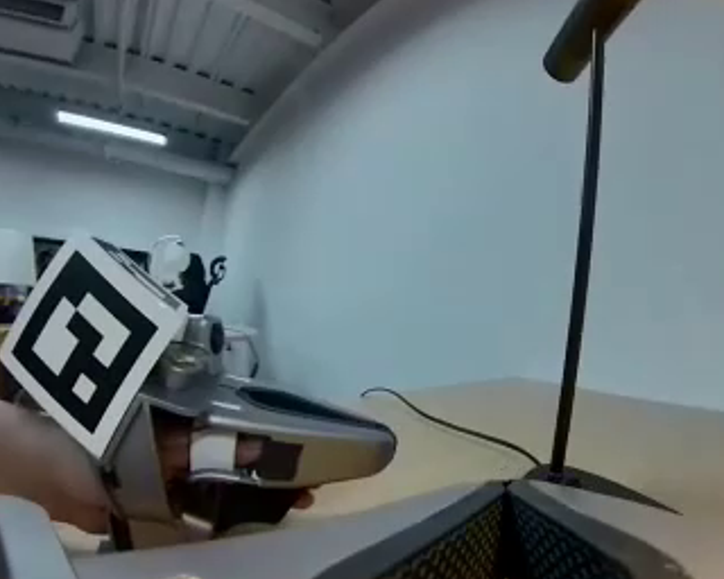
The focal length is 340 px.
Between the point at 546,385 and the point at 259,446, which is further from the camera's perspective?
the point at 546,385

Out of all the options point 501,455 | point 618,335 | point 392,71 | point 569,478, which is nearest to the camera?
point 569,478

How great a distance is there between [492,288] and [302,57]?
3.16 metres

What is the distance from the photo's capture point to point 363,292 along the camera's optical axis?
157.0cm

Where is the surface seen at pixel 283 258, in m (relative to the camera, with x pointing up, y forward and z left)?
(0.208, 2.486, 0.536)

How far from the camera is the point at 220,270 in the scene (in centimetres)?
299.0

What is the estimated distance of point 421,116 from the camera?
137.4cm

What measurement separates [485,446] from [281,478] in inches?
10.36

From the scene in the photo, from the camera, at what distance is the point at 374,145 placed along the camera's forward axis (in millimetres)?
1659

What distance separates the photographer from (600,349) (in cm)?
62.4

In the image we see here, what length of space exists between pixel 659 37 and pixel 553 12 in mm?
427

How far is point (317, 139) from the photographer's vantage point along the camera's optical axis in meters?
2.30

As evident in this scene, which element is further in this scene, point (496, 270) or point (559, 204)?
point (496, 270)

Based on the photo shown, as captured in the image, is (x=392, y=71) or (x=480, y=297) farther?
(x=392, y=71)

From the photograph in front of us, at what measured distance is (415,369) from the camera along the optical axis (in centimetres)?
121.9

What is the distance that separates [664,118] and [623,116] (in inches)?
4.35

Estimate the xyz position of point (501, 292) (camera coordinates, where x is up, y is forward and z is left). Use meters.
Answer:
(-0.006, 0.924, -0.391)

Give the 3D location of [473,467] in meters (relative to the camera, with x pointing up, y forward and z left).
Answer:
(-0.173, 0.293, -0.098)

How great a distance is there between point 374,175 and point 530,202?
2.942 ft

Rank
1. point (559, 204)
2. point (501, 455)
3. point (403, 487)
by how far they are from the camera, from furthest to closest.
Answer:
1. point (559, 204)
2. point (501, 455)
3. point (403, 487)

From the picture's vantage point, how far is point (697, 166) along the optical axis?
18.79 inches

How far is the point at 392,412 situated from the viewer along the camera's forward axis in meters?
0.48

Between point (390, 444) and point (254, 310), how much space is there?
2.93 metres
